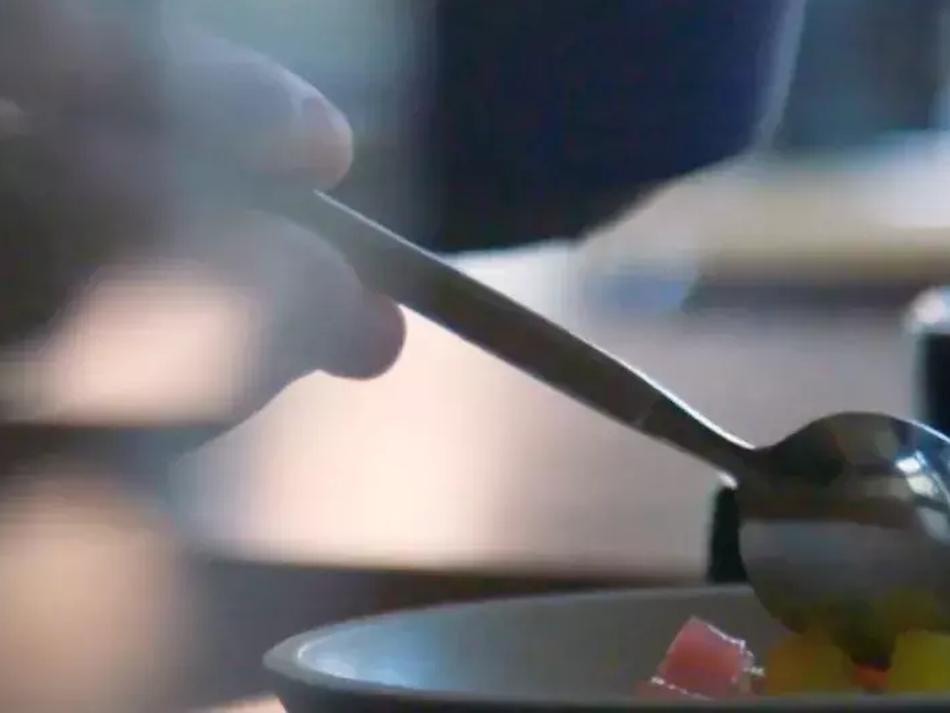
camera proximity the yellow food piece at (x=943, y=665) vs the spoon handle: yellow food piece
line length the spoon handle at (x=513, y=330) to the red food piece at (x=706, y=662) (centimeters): 8.4
